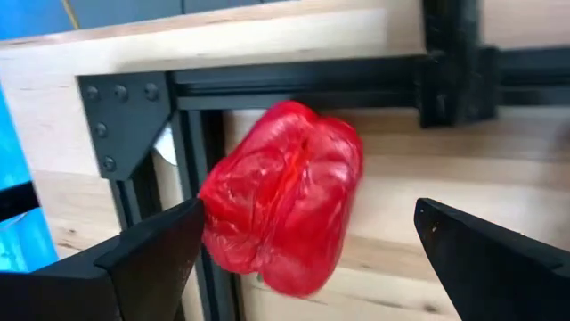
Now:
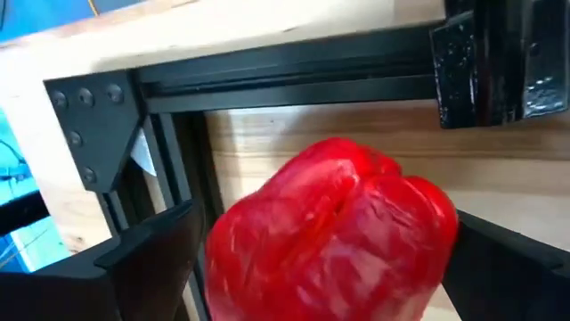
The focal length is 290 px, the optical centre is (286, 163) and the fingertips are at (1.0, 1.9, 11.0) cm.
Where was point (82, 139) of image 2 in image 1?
[107, 130]
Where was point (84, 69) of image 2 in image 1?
[106, 69]
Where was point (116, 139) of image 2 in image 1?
[142, 131]
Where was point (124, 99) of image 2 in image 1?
[158, 96]
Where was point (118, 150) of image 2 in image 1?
[143, 141]
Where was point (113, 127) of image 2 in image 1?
[141, 120]
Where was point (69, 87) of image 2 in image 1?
[102, 83]
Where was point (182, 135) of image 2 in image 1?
[206, 131]
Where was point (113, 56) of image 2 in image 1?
[142, 59]
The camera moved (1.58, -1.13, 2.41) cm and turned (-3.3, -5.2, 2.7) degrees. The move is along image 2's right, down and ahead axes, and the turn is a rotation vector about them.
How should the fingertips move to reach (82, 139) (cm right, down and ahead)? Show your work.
In image 1: (107, 130)
Lens distortion: small
With the camera's turn undone = (107, 130) rotated by (3.3, 5.2, -2.7) degrees = (139, 123)
Parallax in x = 139 - 82 = 57 px
Pixels from centre = 139 - 286 = -147 px
Depth = (focal length * move right - pixels from centre * move ahead) / parallax = (290 * 1.58 - (-147) * 2.41) / 57 = (458.2 - (-354.27)) / 57 = 812.47 / 57 = 14.3 cm
Right of the camera: about -10.3 cm
Down from the camera: about -1.2 cm
Offset = (right, down, depth) - fingertips = (-10.3, -1.2, 14.3) - (1.0, 1.9, 11.0) = (-11.3, -3.1, 3.3) cm
If I closed now, would that point be between the fingertips? no
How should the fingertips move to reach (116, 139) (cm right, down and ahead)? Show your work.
In image 1: (142, 131)
Lens distortion: small
With the camera's turn undone = (142, 131) rotated by (3.3, 5.2, -2.7) degrees = (171, 122)
Parallax in x = 171 - 116 = 55 px
Pixels from centre = 171 - 286 = -115 px
Depth = (focal length * move right - pixels from centre * move ahead) / parallax = (290 * 1.58 - (-115) * 2.41) / 55 = (458.2 - (-277.15)) / 55 = 735.35 / 55 = 13.4 cm
Right of the camera = (x - centre x) * depth / focal length = (116 - 286) * 13.4 / 290 = -7.9 cm
Down from the camera = (y - centre y) * depth / focal length = (139 - 163) * 13.4 / 290 = -1.1 cm
Offset = (right, down, depth) - fingertips = (-7.9, -1.1, 13.4) - (1.0, 1.9, 11.0) = (-8.9, -3.0, 2.4) cm
If I closed now, would that point be between the fingertips? no
